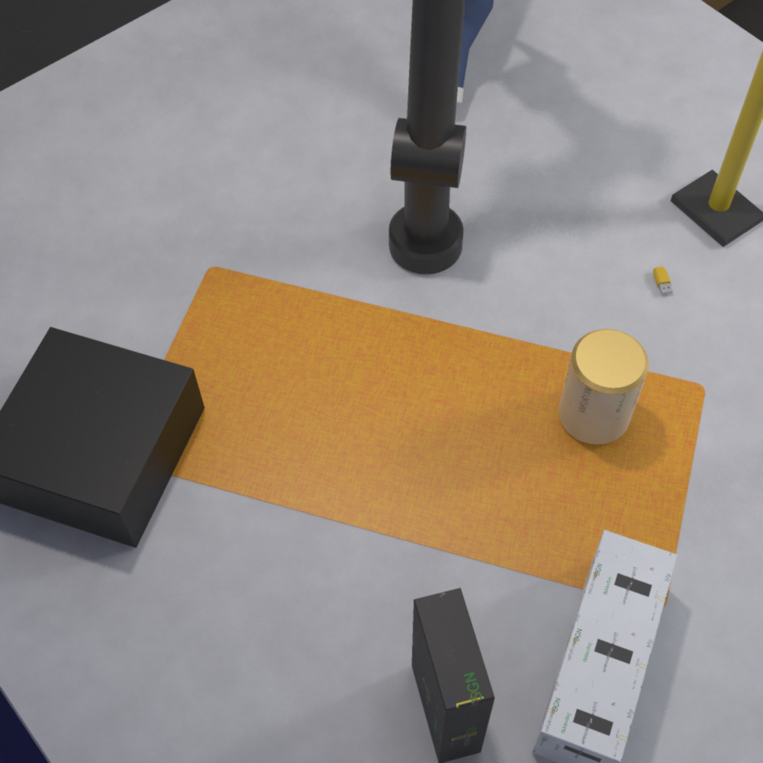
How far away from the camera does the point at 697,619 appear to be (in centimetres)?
106.6

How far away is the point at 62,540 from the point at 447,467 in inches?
15.30

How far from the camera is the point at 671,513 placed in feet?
3.682

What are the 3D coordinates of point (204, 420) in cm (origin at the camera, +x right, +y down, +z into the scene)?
(-18.5, 4.0, 118.4)

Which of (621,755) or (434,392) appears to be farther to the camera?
(434,392)

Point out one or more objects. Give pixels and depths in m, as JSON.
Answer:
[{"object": "plug", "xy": [662, 280], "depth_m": 1.259}, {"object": "can", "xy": [602, 386], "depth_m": 1.071}]

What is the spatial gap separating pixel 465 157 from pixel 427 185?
0.705ft

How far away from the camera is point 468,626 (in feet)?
2.909

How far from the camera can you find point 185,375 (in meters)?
1.120

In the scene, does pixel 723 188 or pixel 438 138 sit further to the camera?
pixel 723 188

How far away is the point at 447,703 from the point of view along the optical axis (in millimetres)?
855

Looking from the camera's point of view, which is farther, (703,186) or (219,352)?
(703,186)

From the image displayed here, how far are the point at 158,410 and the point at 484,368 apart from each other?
13.69 inches

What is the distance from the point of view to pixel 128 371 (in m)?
1.123

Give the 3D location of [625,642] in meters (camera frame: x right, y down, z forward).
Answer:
(0.211, 0.225, 0.981)

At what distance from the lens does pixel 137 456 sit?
1073 millimetres

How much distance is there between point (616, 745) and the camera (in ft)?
3.068

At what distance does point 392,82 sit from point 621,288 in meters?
0.412
